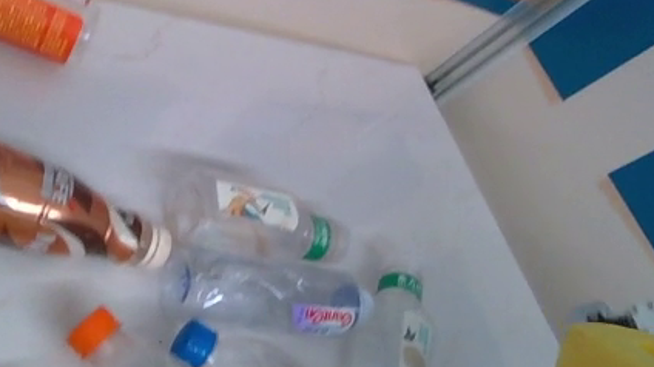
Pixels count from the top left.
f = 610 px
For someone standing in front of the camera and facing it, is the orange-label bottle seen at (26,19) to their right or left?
right
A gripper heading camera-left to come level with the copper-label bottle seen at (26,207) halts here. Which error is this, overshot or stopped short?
stopped short
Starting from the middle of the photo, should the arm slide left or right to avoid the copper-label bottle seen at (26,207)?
right
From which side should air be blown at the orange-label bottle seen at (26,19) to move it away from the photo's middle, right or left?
right
